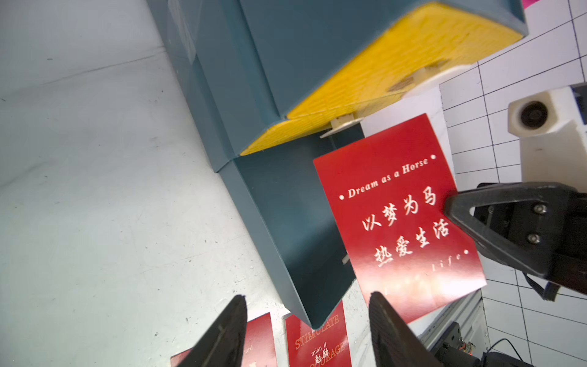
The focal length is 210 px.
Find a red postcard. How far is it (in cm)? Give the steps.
Pixel: (388, 182)
Edges: (370, 136), (435, 308)
Apparent span = √((435 − 370)² + (308 − 136)²) = 184 px
Real span ≈ 13.2 cm
Depth = focal length × real span / apparent span = 210 × 13.2 / 184 = 15.1 cm
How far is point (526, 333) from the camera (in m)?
0.55
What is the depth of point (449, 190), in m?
0.16
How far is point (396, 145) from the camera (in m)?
0.16
